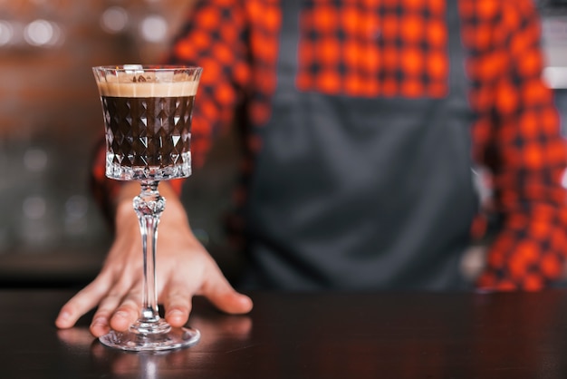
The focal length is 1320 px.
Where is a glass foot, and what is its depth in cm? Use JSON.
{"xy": [151, 339], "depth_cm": 89.9}
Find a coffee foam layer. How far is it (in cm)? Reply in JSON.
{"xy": [148, 89], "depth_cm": 90.0}
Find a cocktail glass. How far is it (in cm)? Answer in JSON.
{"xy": [147, 162], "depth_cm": 91.1}
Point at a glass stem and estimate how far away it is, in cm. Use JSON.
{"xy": [149, 239], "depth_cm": 92.1}
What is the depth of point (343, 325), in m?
0.934
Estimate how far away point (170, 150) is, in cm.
92.1
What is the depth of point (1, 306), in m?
0.988
